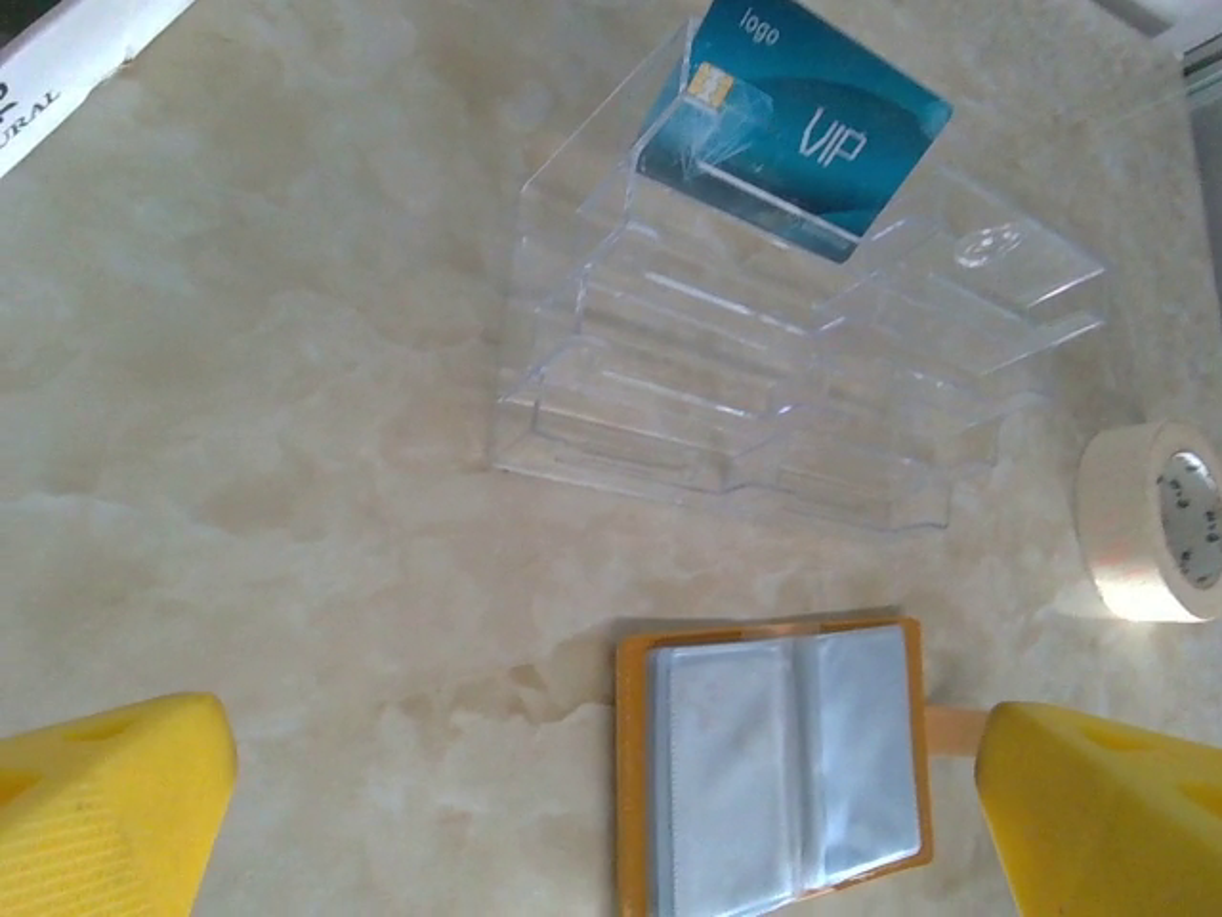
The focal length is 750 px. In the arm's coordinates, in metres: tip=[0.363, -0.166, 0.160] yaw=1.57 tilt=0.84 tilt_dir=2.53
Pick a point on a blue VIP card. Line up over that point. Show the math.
Blue VIP card: pixel (802, 119)
Where the gripper would land: (327, 670)
Offset right in the image: about 0.094 m
Offset up in the image: about 0.152 m
Image right, in the arm's axes = (cos(yaw), sin(yaw)) = (cos(1.57), sin(1.57)) = (0.001, 1.000)
Image up, in the arm's axes = (-sin(yaw), cos(yaw)) = (-1.000, 0.001)
Move = offset right * image right + offset up * image up = 0.094 * (0.001, 1.000) + 0.152 * (-1.000, 0.001) = (-0.152, 0.094) m
New position = tip + move = (0.363, -0.166) + (-0.152, 0.094) = (0.211, -0.072) m
Length of the move = sqrt((-0.152)^2 + 0.094^2) = 0.179 m
Lined up before moving (within 0.02 m)? 0.179 >= 0.02, so no
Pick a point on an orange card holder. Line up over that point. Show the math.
Orange card holder: pixel (774, 774)
Where the gripper would land: (327, 670)
Offset right in the image: about 0.160 m
Offset up in the image: about -0.042 m
Image right, in the arm's axes = (cos(yaw), sin(yaw)) = (cos(1.57), sin(1.57)) = (0.001, 1.000)
Image up, in the arm's axes = (-sin(yaw), cos(yaw)) = (-1.000, 0.001)
Move = offset right * image right + offset up * image up = 0.160 * (0.001, 1.000) + (-0.042) * (-1.000, 0.001) = (0.042, 0.160) m
New position = tip + move = (0.363, -0.166) + (0.042, 0.160) = (0.405, -0.006) m
Length of the move = sqrt(0.042^2 + 0.160^2) = 0.165 m
Lined up before moving (within 0.02 m)? 0.165 >= 0.02, so no
